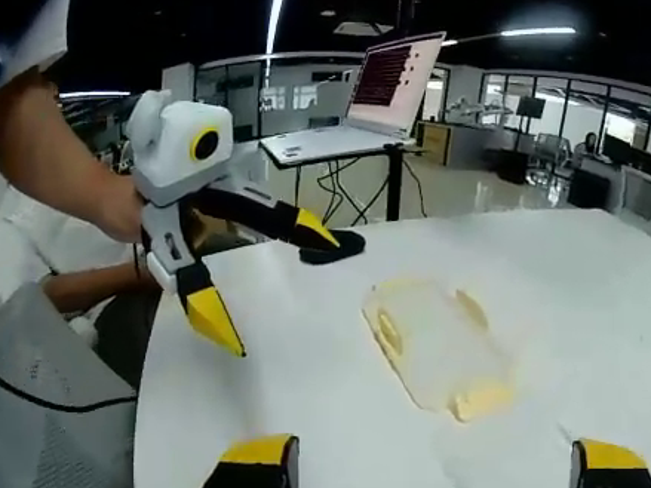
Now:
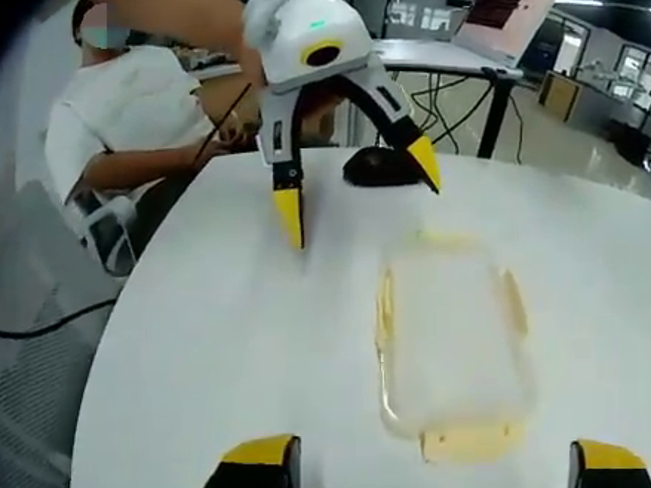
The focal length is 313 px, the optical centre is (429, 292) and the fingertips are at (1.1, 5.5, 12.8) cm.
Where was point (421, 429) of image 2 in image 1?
[448, 403]
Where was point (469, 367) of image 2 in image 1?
[459, 357]
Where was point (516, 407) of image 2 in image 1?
[503, 371]
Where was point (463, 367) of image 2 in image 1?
[455, 358]
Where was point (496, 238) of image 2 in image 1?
[438, 273]
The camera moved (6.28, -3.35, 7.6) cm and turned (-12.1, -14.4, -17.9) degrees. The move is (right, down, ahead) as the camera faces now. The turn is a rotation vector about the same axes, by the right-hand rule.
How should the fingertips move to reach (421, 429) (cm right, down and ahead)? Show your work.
Match in image 1: (448, 403)
Lens distortion: small
Corrected for the turn = (448, 403) rotated by (12.1, 14.4, 17.9) degrees = (501, 349)
Parallax in x = 501 − 421 = 80 px
Pixels from centre = 501 − 429 = 72 px
Depth = (focal length × move right − pixels from centre × move ahead) ÷ parallax = (313 × 6.28 − 72 × 7.6) ÷ 80 = (1965.64 − 547.2) ÷ 80 = 1418.44 ÷ 80 = 17.7 cm
Right of the camera ≈ -0.5 cm
Down from the camera ≈ 8.3 cm
From the fingertips = (right, down, depth) − fingertips = (-0.5, 8.3, 17.7) − (1.1, 5.5, 12.8) = (-1.6, 2.8, 4.9) cm
If I closed now, would that point be between the fingertips? no
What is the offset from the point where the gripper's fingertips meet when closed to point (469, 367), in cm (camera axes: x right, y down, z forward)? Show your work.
Match in image 1: (459, 357)
Lens distortion: small
Corrected for the turn = (459, 357) rotated by (12.1, 14.4, 17.9) degrees = (527, 311)
Parallax in x = 527 − 469 = 58 px
Pixels from centre = 527 − 429 = 98 px
Depth = (focal length × move right − pixels from centre × move ahead) ÷ parallax = (313 × 6.28 − 98 × 7.6) ÷ 58 = (1965.64 − 744.8) ÷ 58 = 1220.84 ÷ 58 = 21.0 cm
Right of the camera = (x − centre x) × depth ÷ focal length = (469 − 429) × 21.0 ÷ 313 = 2.7 cm
Down from the camera = (y − centre y) × depth ÷ focal length = (367 − 292) × 21.0 ÷ 313 = 5.0 cm
From the fingertips = (right, down, depth) − fingertips = (2.7, 5.0, 21.0) − (1.1, 5.5, 12.8) = (1.6, -0.5, 8.2) cm
If I closed now, would that point be between the fingertips? no
